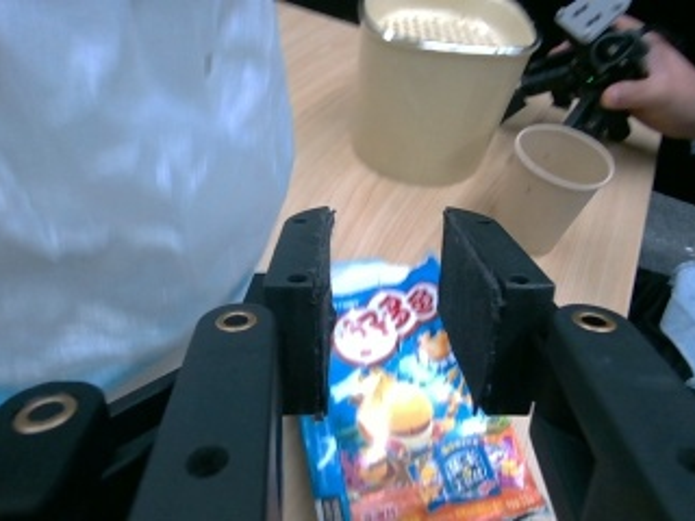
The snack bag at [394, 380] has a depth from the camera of 272 millimeters.
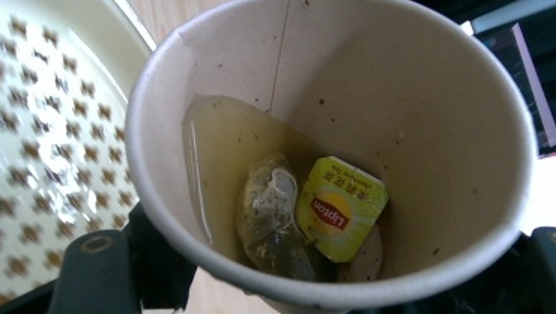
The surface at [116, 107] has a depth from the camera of 158 millimeters.
